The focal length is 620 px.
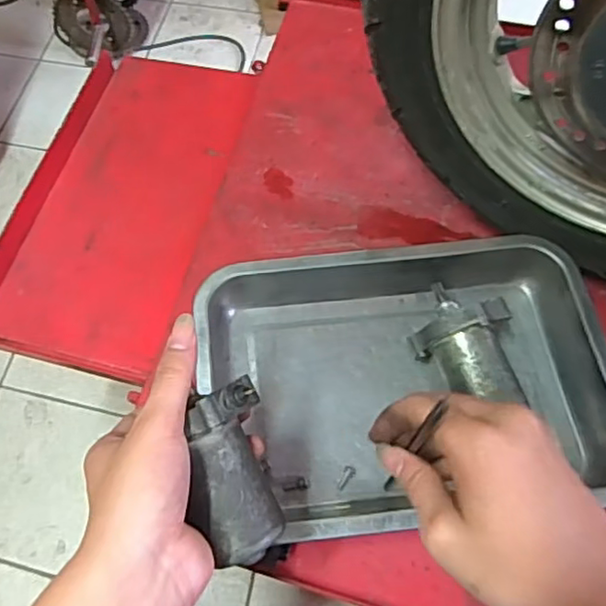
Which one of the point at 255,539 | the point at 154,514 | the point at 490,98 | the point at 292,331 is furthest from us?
the point at 292,331

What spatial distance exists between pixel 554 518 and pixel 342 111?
0.455 metres

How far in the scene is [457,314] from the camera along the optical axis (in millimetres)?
487

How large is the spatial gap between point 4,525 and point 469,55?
748 millimetres

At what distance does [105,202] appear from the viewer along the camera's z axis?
1.947 feet

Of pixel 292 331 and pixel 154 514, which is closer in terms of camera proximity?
pixel 154 514

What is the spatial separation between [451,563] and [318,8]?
1.937 ft

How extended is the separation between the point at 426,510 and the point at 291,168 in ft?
1.225

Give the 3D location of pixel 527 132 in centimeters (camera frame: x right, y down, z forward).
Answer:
(17.5, -13.4, 49.5)

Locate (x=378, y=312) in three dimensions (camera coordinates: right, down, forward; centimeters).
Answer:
(6.4, 0.7, 54.6)

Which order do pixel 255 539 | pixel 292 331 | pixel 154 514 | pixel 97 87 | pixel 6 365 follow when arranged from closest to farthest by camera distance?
pixel 154 514 → pixel 255 539 → pixel 292 331 → pixel 97 87 → pixel 6 365

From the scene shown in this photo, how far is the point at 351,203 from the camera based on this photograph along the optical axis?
59.2 centimetres

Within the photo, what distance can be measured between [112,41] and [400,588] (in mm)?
991

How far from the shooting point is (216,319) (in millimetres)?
517

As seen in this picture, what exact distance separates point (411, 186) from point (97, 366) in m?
0.335

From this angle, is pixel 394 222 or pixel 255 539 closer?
pixel 255 539

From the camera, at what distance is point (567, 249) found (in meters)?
0.522

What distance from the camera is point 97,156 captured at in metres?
0.610

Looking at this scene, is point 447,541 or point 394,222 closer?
point 447,541

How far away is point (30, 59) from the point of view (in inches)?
43.18

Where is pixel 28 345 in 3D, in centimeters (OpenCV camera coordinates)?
(-24.6, 3.8, 54.4)

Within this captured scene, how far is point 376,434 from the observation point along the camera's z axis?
0.378m

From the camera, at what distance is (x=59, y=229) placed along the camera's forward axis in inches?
22.83
